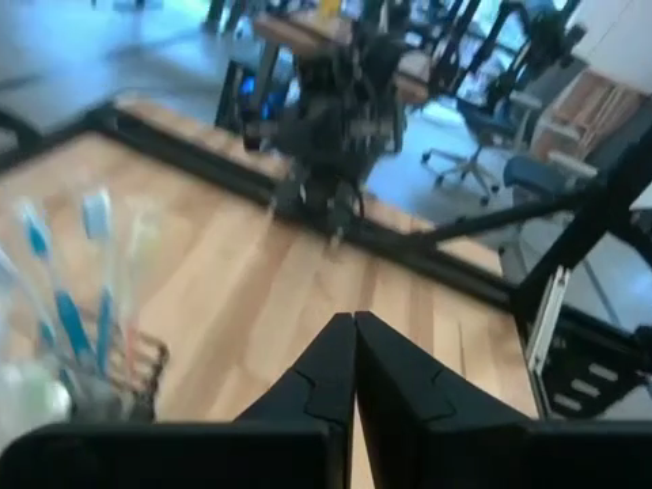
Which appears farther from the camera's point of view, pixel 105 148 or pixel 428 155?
pixel 428 155

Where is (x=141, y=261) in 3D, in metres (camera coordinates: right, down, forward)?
(-0.117, 0.011, 0.277)

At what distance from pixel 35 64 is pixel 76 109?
0.540m

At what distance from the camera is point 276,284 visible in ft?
1.806

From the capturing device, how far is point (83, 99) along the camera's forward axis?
244.3 cm

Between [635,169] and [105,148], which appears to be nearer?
[635,169]

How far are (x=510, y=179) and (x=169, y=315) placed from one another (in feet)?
7.891

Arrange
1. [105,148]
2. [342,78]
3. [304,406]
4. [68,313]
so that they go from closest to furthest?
[304,406] < [68,313] < [342,78] < [105,148]

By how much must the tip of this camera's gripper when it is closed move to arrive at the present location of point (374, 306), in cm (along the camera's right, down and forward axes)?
(5.6, 6.2, 47.8)

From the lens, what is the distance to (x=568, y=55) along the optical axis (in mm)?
2044

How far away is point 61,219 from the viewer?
0.502 meters

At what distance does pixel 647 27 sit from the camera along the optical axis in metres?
3.600

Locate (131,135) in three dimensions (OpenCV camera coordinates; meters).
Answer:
(-0.304, -0.170, 0.677)

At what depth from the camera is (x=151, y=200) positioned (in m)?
0.592

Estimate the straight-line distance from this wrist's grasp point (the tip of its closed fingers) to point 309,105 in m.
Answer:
0.381

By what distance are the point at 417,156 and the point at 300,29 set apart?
6.506 feet

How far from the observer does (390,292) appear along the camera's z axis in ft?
2.052

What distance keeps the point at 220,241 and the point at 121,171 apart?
0.186m

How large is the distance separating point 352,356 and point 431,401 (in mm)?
19

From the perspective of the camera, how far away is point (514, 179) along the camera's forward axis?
2486mm

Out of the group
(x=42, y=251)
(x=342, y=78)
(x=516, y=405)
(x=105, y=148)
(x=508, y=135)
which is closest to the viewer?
(x=42, y=251)

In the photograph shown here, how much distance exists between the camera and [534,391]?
0.569 meters

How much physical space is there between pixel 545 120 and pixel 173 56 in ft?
9.305

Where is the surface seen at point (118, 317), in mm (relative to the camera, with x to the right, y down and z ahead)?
(-137, 48, 286)

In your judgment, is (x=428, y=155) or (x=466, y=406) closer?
(x=466, y=406)

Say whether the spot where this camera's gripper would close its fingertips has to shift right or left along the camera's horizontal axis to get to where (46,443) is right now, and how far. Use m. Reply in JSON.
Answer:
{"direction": "left", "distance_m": 0.030}

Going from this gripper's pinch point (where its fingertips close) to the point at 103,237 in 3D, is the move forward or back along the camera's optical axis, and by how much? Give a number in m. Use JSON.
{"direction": "forward", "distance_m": 0.165}
